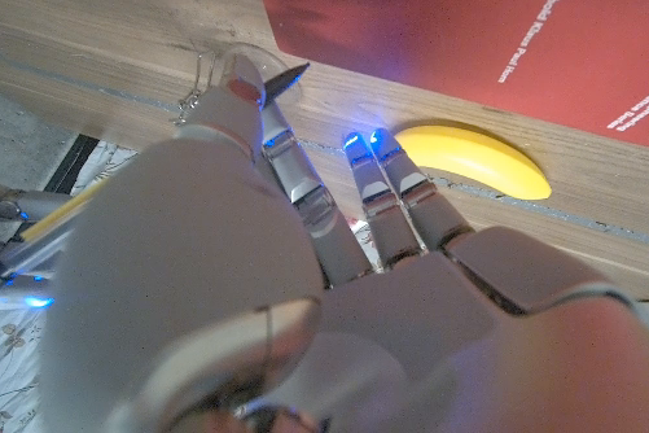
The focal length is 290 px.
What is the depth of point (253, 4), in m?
0.21
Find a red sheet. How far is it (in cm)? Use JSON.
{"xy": [565, 31], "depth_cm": 12.5}
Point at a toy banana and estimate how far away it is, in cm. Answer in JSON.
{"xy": [474, 161], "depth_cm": 24.8}
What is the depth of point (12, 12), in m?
0.32
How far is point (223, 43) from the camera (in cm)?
25.3
